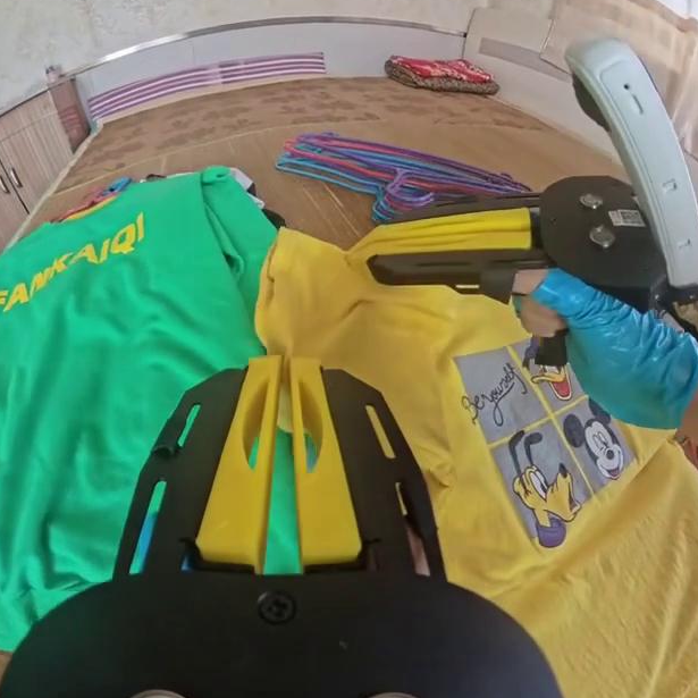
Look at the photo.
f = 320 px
[INFO] farther object (pixel 321,165 | pixel 28,270): pixel 321,165
[INFO] pixel 319,614 z distance from camera (cm): 4.4
[INFO] pixel 69,546 camera depth (cm): 18.8
[INFO] Euclidean distance pixel 220,184 to pixel 69,546 (cm): 54.8
[INFO] deeper object, pixel 159,125 vs pixel 220,184: pixel 159,125
[INFO] pixel 387,175 depth estimate (cm): 59.2
